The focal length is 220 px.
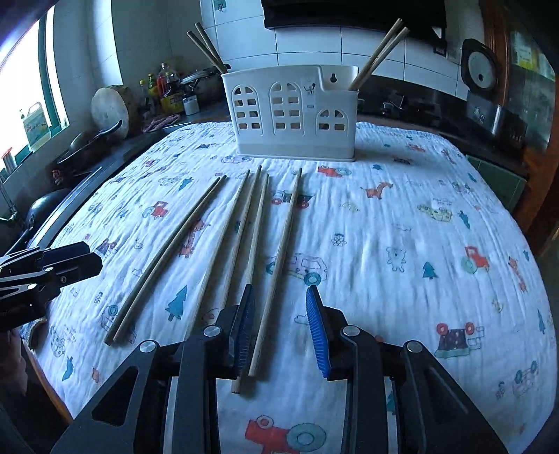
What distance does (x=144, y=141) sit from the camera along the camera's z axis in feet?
2.121

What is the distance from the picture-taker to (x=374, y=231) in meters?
0.191

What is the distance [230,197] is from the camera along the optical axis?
0.825 ft

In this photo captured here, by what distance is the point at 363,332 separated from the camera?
74 millimetres

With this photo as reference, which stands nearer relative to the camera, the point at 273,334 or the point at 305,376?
the point at 305,376

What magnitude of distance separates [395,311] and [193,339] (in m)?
0.136

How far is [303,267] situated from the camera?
0.172m

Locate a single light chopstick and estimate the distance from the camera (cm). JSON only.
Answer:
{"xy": [280, 258], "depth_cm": 17.4}

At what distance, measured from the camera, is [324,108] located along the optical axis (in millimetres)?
247

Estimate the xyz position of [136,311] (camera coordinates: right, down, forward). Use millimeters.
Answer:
(-125, 65, 153)

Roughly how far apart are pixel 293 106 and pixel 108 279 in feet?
1.035

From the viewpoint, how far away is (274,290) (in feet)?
0.518

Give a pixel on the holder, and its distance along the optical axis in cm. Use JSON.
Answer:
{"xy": [340, 102], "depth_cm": 23.6}

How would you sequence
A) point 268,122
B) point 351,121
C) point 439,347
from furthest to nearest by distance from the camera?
point 268,122 > point 351,121 > point 439,347

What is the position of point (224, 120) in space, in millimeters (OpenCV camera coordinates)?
(-158, -347, 554)

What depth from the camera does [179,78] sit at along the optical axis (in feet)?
2.409

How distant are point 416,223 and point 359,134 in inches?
10.74

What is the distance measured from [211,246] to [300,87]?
22.7 cm

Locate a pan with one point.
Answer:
[91, 140]

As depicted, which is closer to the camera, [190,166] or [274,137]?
[274,137]

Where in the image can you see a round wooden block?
(112, 107)
